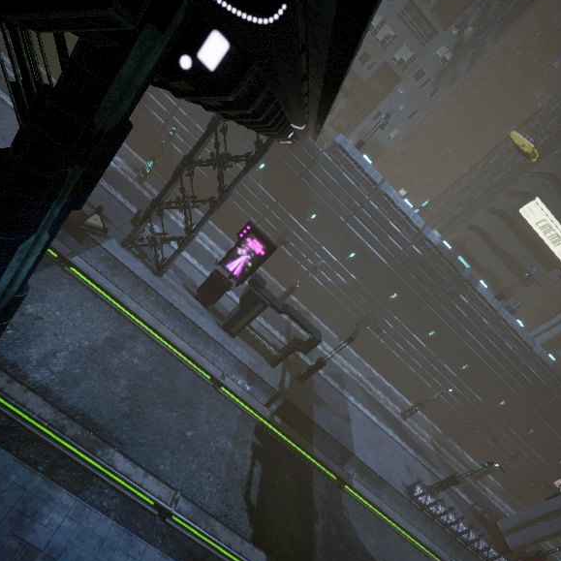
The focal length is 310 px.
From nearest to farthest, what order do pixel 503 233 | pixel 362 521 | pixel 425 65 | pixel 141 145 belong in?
pixel 362 521 → pixel 141 145 → pixel 425 65 → pixel 503 233

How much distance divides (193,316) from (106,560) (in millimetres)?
11377

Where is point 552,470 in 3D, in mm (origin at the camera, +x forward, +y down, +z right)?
(38370, 22684, 32481)

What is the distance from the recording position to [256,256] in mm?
18358

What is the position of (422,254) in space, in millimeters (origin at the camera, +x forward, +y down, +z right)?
(30449, -2556, 13702)

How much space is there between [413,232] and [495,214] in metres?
18.8

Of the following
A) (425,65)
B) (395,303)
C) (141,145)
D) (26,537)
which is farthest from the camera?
(425,65)

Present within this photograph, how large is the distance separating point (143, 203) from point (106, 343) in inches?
507

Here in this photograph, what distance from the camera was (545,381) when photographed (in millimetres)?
34441

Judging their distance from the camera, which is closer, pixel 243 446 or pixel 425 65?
pixel 243 446

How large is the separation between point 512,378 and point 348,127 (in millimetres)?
36482

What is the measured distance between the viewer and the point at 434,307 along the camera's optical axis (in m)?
31.9

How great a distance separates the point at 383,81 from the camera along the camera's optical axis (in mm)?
40906

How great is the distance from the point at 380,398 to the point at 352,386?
16.0ft

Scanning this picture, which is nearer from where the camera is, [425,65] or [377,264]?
[377,264]

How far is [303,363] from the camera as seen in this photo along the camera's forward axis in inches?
953

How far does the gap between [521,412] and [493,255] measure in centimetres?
1878

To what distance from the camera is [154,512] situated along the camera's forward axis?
35.1 feet

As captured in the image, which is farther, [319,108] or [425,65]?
[425,65]

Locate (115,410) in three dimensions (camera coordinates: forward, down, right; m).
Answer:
(12.31, 5.22, -6.66)

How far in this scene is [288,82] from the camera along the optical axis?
19.0ft

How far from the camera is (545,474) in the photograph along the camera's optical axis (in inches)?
1495

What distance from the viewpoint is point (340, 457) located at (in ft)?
66.8
